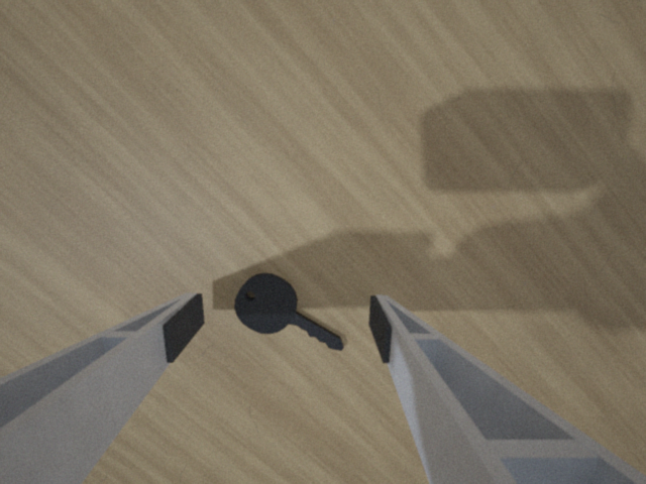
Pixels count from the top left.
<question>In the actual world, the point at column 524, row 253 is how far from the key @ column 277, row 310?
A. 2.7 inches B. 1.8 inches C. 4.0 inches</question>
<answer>C</answer>
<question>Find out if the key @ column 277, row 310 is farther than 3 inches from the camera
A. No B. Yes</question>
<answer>B</answer>
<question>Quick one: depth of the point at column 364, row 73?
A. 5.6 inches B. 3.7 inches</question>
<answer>B</answer>
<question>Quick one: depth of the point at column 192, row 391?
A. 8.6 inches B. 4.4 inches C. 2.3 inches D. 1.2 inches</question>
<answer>B</answer>
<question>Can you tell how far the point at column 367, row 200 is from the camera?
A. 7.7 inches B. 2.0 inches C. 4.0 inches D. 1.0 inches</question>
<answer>C</answer>
